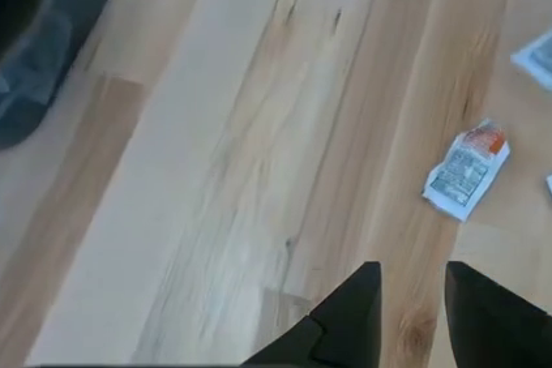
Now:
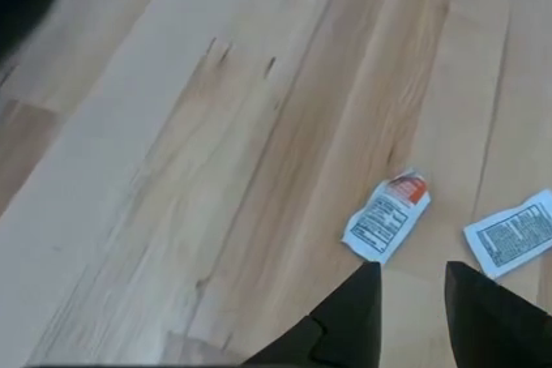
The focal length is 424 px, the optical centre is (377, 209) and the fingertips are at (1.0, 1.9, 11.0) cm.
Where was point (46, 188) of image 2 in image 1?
[141, 159]
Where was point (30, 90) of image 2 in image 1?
[115, 63]
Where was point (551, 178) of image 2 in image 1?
out of view
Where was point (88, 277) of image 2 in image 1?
[187, 243]
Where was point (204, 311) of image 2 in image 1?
[295, 268]
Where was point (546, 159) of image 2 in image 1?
out of view
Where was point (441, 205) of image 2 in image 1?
[522, 155]
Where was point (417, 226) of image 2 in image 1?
[498, 177]
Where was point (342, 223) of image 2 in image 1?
[422, 178]
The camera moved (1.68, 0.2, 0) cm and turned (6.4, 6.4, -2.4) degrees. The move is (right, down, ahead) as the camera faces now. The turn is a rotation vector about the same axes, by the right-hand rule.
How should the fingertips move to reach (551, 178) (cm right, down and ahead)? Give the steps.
Same point in image 1: out of view, so can't triangulate
Estimated depth ≈ 25.6 cm
Right of the camera = (x − centre x) × depth / focal length = (551 − 377) × 25.6 / 424 = 10.5 cm
Down from the camera = (y − centre y) × depth / focal length = (178 − 209) × 25.6 / 424 = -1.9 cm
Offset = (right, down, depth) − fingertips = (10.5, -1.9, 25.6) − (1.0, 1.9, 11.0) = (9.5, -3.8, 14.6) cm
Between the fingers? no
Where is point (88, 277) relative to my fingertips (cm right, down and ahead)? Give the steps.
Same point in image 1: (187, 243)
Lens distortion: small, but there's too little parallax to triangulate reliably
Estimated depth ≈ 19.0 cm
Right of the camera ≈ -13.1 cm
Down from the camera ≈ 3.1 cm
Offset = (right, down, depth) − fingertips = (-13.1, 3.1, 19.0) − (1.0, 1.9, 11.0) = (-14.1, 1.2, 8.0) cm
Between the fingers? no
